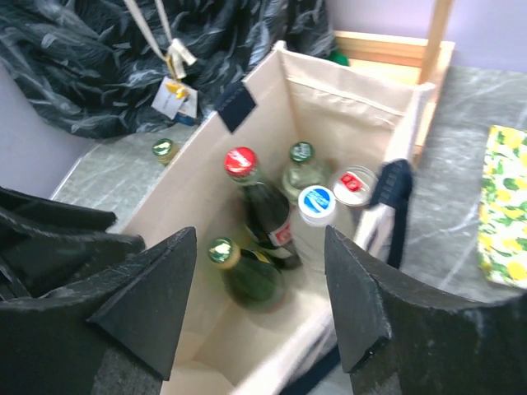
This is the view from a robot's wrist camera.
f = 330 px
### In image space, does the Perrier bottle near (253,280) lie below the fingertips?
yes

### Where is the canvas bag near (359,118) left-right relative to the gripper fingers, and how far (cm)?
8.8 centimeters to the right

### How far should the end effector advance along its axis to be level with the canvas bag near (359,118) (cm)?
roughly 16.8 centimeters

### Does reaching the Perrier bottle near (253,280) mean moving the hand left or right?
left

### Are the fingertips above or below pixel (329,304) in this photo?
above

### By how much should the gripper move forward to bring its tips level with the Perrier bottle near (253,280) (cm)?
roughly 7.1 centimeters

